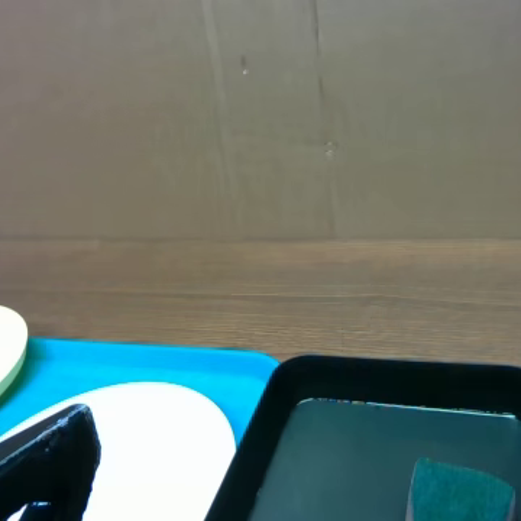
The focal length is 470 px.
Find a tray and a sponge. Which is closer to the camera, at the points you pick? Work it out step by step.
Tray: pixel (71, 366), depth ~ 43.9 cm
Sponge: pixel (455, 494), depth ~ 25.0 cm
Compare the depths: 25.0 < 43.9
Answer: sponge
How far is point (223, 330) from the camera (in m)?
0.478
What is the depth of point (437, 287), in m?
0.509
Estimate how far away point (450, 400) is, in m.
0.337
